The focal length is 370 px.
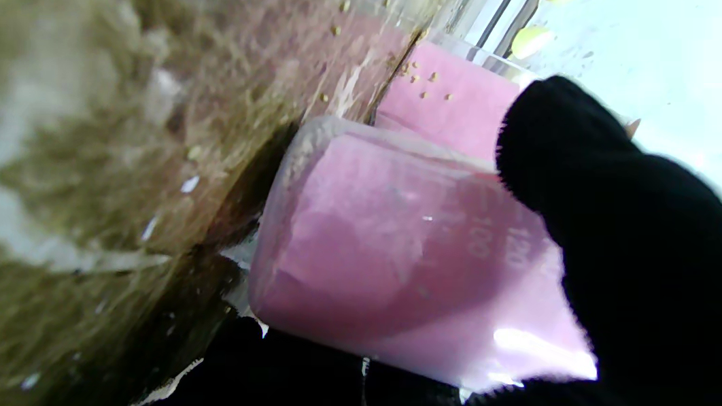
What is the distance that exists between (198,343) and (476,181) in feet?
0.336

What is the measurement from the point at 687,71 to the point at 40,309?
1.838 feet

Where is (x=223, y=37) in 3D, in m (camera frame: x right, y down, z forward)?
(-0.022, -0.026, 0.056)

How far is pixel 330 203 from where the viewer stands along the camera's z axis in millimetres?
80

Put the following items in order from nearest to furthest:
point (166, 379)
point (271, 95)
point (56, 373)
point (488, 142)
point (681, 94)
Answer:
1. point (56, 373)
2. point (271, 95)
3. point (166, 379)
4. point (488, 142)
5. point (681, 94)

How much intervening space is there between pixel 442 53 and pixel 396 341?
15.6 cm

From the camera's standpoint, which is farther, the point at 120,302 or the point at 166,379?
the point at 166,379

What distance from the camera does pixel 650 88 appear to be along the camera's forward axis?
0.427 metres

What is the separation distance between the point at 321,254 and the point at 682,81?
1.661ft

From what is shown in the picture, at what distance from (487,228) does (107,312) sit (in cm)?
7.8

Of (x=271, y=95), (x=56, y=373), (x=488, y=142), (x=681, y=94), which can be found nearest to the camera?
(x=56, y=373)

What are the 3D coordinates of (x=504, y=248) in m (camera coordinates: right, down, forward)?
(0.030, 0.010, 0.083)

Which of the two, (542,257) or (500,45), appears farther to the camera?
(500,45)

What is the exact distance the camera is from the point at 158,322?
86 millimetres

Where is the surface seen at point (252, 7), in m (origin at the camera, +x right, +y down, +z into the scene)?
(-0.018, -0.032, 0.059)

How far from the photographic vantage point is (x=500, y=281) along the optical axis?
8.3cm

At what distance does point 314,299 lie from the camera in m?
0.081

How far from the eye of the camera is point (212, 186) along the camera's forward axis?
0.077 meters

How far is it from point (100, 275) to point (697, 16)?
588 millimetres

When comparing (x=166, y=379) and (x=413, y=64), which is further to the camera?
(x=413, y=64)

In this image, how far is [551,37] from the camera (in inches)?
18.09

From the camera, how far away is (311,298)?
81 millimetres

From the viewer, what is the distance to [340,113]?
13.8 centimetres
